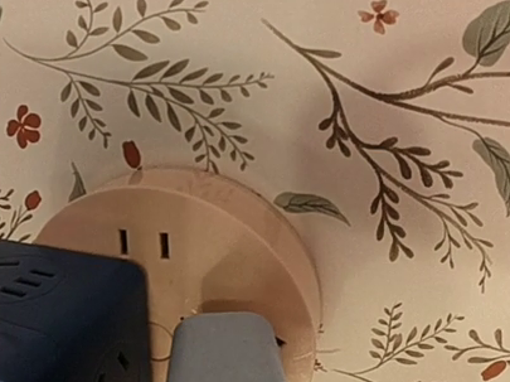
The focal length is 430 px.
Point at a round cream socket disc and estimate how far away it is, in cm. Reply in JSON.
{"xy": [215, 248], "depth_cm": 11.4}
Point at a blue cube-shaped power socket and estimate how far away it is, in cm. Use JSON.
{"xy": [11, 354], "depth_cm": 7.3}
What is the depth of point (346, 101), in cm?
12.6
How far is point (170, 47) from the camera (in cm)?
13.4
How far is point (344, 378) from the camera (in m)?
0.148
